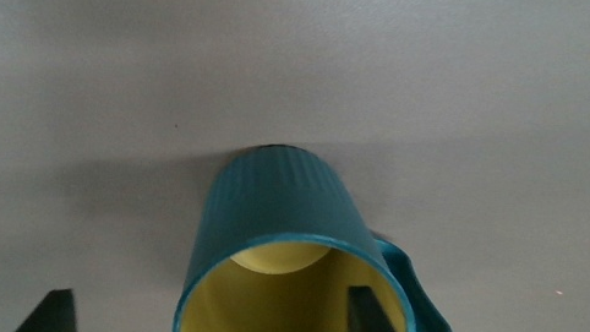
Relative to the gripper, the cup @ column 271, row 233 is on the right.
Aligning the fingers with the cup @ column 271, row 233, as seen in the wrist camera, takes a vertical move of 1.0 inches up.
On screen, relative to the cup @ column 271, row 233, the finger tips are lower.
